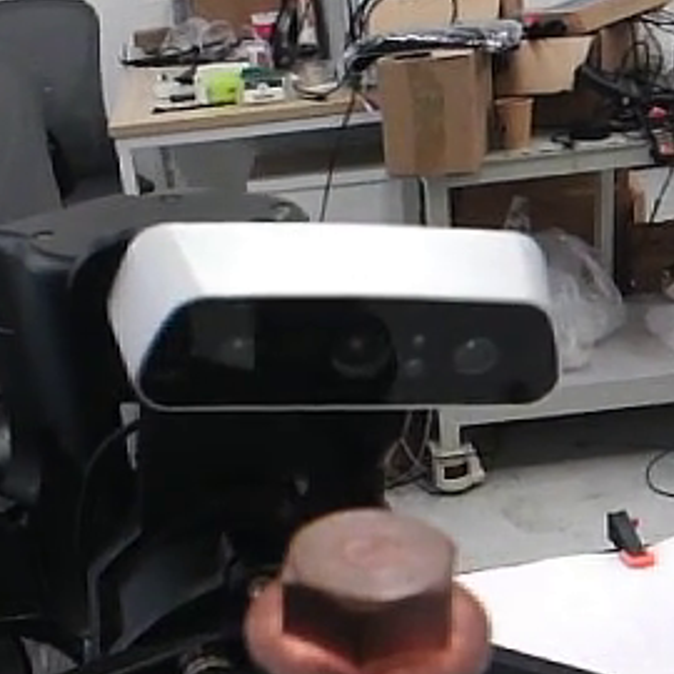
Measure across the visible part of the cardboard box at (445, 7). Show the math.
Real span ≈ 26.2 cm
Opposite edges: (368, 16), (500, 2)
Span in the image = √((500 − 368)² + (16 − 2)²) = 133 px
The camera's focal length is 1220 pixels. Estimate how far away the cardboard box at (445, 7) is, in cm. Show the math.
Distance = focal length × real span / span in the image = 1220 × 26.2 / 133 = 240.3 cm
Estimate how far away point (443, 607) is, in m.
0.095
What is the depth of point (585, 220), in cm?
261.5
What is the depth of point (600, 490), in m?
2.400
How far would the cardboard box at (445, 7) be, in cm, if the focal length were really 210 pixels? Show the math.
Distance = focal length × real span / span in the image = 210 × 26.2 / 133 = 41.4 cm
